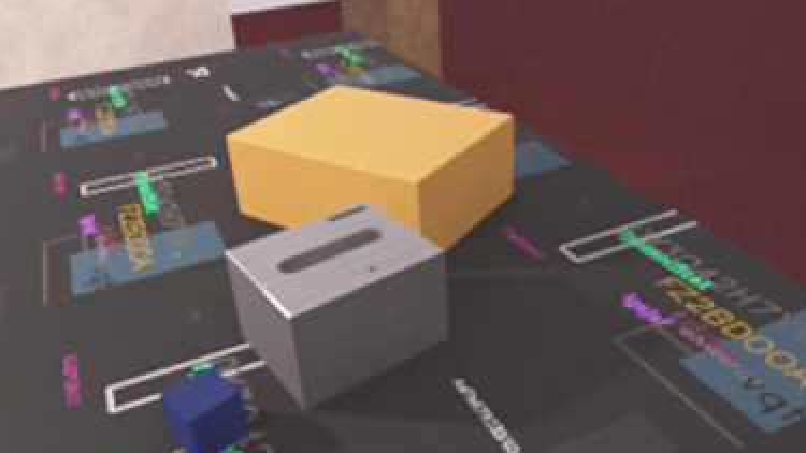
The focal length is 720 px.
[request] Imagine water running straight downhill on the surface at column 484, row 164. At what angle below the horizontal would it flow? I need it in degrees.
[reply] around 90 degrees
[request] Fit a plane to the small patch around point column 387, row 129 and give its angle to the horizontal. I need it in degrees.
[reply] around 0 degrees
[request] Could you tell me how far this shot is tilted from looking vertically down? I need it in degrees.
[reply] around 61 degrees
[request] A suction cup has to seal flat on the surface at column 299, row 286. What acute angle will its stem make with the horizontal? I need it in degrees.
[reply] around 90 degrees
